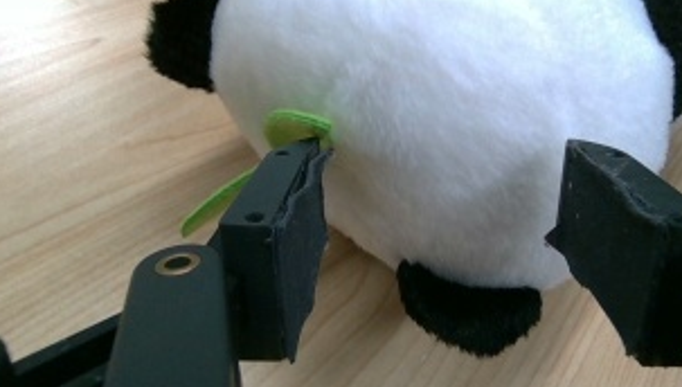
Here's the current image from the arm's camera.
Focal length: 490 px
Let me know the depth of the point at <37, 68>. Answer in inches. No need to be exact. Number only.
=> 8
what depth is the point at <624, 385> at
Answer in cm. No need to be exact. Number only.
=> 17
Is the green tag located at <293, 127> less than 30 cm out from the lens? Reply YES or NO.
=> YES.
